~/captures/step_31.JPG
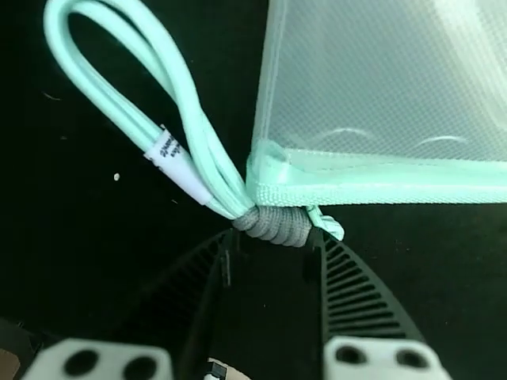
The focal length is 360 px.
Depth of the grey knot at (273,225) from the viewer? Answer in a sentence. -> It's 15.0 centimeters away.
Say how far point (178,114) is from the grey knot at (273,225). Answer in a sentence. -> I get 5.9 centimeters.
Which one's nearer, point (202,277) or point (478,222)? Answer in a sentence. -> Point (202,277) is in front.
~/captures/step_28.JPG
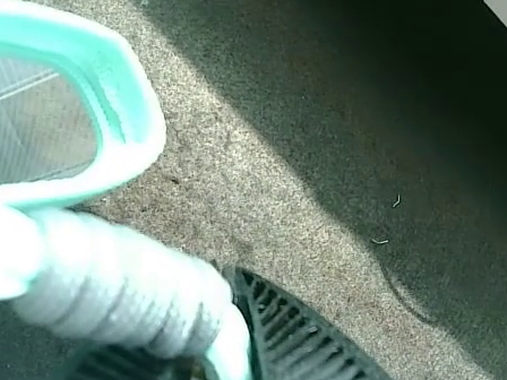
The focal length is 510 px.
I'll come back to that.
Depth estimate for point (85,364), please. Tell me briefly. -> Approximately 9.4 centimeters.
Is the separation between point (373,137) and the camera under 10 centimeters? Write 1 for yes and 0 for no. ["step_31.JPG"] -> 0
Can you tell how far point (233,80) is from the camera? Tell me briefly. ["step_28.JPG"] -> Approximately 28.6 centimeters.
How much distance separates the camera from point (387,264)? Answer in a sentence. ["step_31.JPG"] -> The depth is 17.8 centimeters.
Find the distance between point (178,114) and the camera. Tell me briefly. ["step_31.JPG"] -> 13.6 centimeters, roughly.
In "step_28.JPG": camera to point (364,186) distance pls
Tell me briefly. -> 30.0 centimeters.
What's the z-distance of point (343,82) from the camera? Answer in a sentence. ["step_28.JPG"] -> It's about 30.6 centimeters away.
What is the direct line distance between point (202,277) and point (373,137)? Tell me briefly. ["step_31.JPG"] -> Approximately 8.5 centimeters.
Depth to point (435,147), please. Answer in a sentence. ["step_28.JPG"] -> I'd estimate 31.8 centimeters.
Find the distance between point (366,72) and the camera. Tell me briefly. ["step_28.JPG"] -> 31.1 centimeters, roughly.
